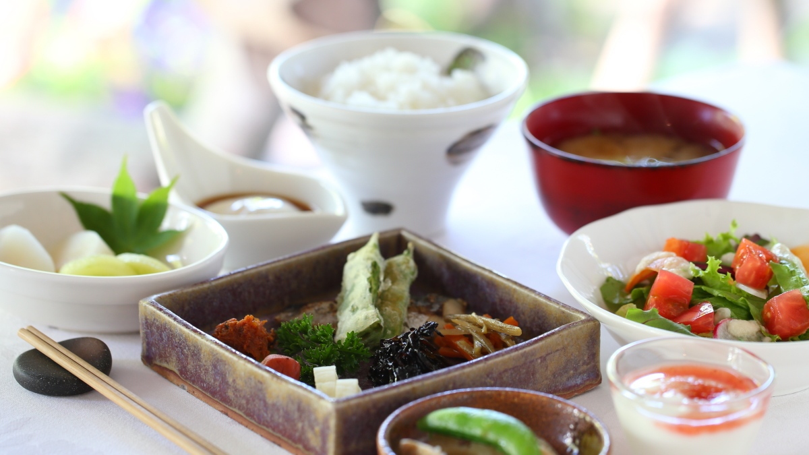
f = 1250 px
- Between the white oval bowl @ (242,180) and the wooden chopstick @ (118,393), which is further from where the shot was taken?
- The white oval bowl sits farther back.
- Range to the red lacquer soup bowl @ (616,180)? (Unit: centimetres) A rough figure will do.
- Roughly 61 centimetres.
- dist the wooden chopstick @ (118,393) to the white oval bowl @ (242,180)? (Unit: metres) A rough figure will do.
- It's about 0.20 metres.
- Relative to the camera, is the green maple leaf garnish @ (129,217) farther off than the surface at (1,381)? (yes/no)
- yes
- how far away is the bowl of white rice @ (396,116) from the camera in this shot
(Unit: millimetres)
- Maybe 608 millimetres.
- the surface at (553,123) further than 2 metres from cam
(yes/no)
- no
